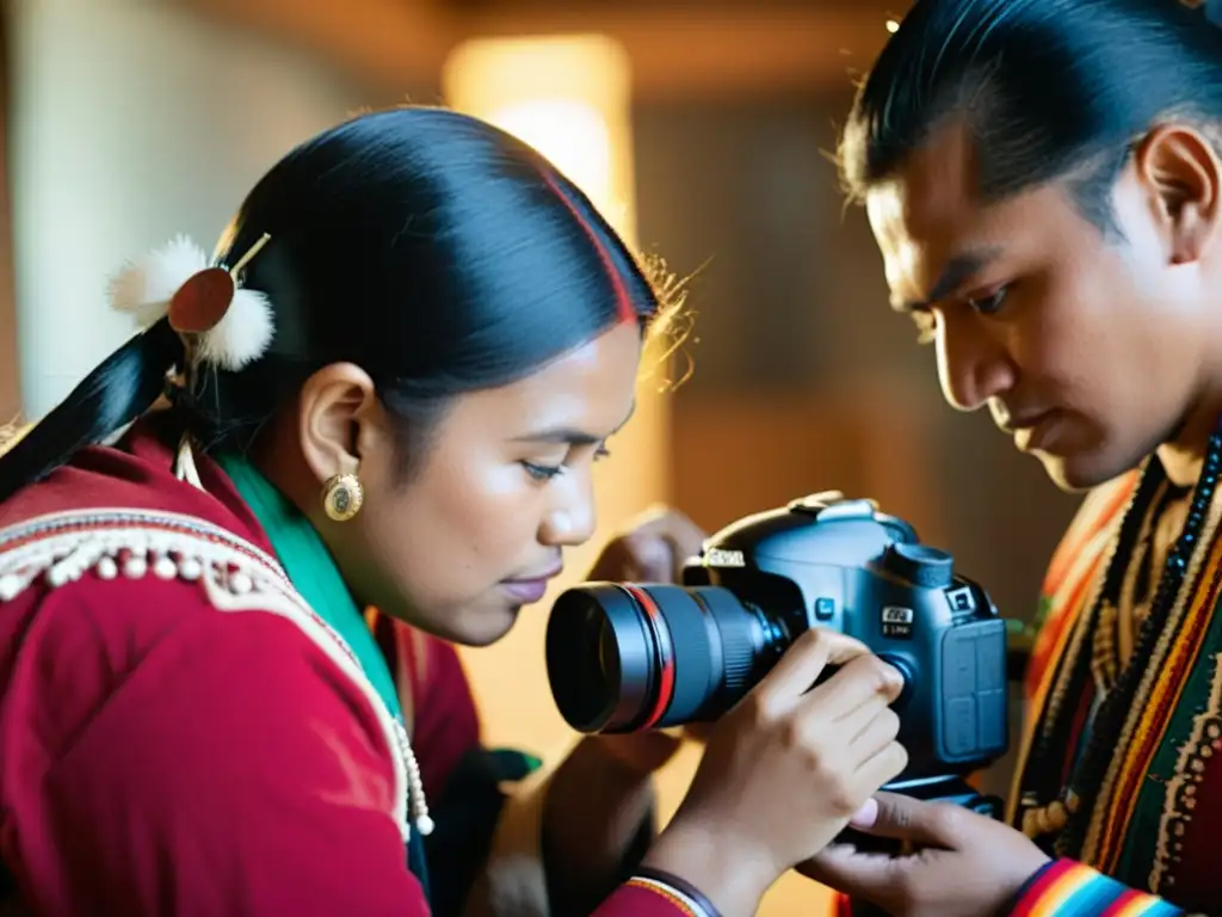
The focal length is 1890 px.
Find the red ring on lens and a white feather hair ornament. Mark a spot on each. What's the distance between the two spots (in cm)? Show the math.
Red ring on lens: at (661, 654), depth: about 84.0 cm
White feather hair ornament: at (197, 302), depth: about 83.3 cm
Offset in the image plane: about 25.7 cm
Depth offset = 84.0 - 83.3 = 0.7 cm
Distance = sqrt(offset in the image plane^2 + depth offset^2) = sqrt(25.7^2 + 0.7^2) = 25.7 cm
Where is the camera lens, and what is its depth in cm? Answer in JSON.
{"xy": [649, 654], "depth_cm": 83.7}
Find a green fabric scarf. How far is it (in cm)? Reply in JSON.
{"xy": [322, 596], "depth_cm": 86.3}
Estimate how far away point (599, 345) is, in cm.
87.8
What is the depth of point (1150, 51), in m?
0.884
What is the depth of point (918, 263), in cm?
91.8
